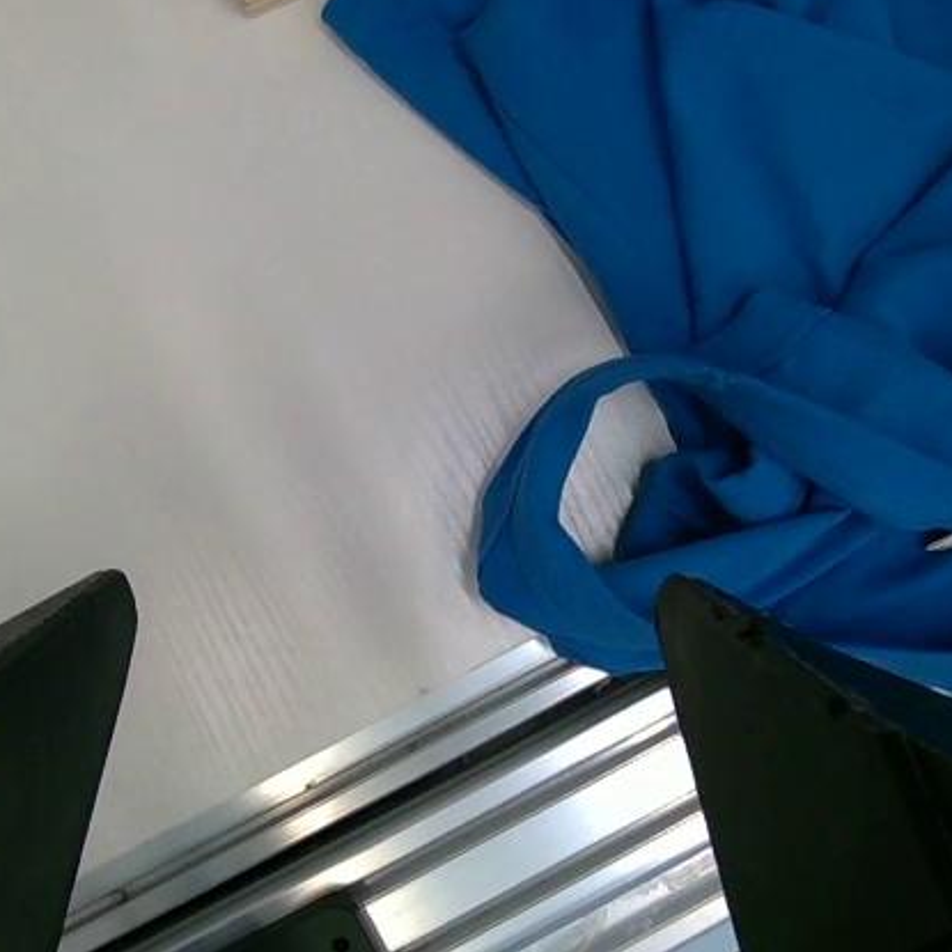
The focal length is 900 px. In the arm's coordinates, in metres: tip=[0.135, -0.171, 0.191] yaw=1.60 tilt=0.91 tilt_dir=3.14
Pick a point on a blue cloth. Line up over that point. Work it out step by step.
Blue cloth: pixel (806, 143)
Spot straight below the gripper: (383, 561)
Gap right in the picture ≈ 0.148 m
Gap up in the picture ≈ 0.152 m
Picture right, in the arm's axes = (cos(yaw), sin(yaw)) = (cos(1.60), sin(1.60)) = (-0.029, 1.000)
Picture up, in the arm's axes = (-sin(yaw), cos(yaw)) = (-1.000, -0.029)
Move = gap right · picture right + gap up · picture up = 0.148 · (-0.029, 1.000) + 0.152 · (-1.000, -0.029) = (-0.156, 0.144) m
Goal = tip + move = (0.135, -0.171) + (-0.156, 0.144) = (-0.021, -0.027) m
Length of the move = √((-0.156)² + 0.144²) = 0.212 m
Lined up before the move (within 0.02 m)? 0.212 ≥ 0.02, so no
